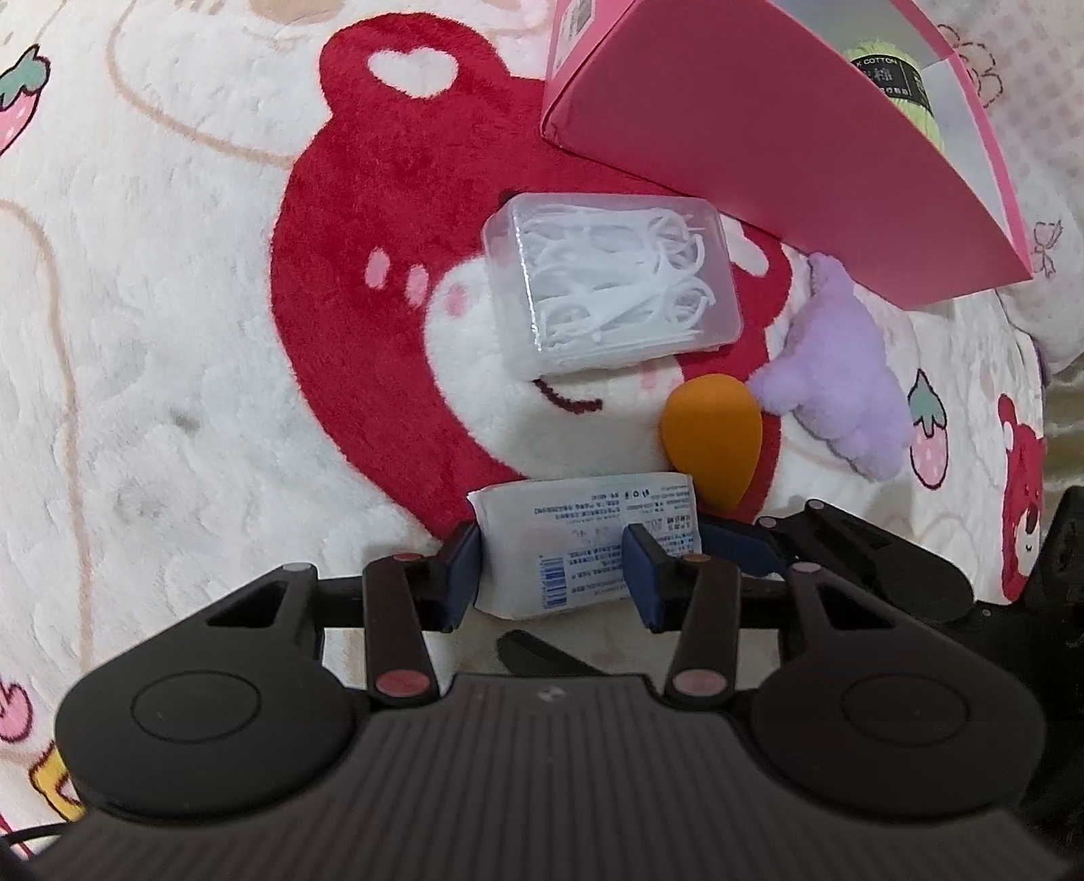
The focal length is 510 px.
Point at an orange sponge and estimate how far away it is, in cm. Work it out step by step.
Location: (709, 426)
Endpoints: (711, 375), (711, 507)
Size in pixels = 507 - 375 = 132 px
Actual size ~ 4.9 cm
Depth = focal length * actual size / size in pixels = 510 * 4.9 / 132 = 18.9 cm
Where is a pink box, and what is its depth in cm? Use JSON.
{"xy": [739, 105], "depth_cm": 14.0}
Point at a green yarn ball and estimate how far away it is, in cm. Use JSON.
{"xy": [923, 120], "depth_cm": 21.3}
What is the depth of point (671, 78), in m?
0.134
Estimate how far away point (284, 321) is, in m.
0.139
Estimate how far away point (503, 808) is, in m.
0.039
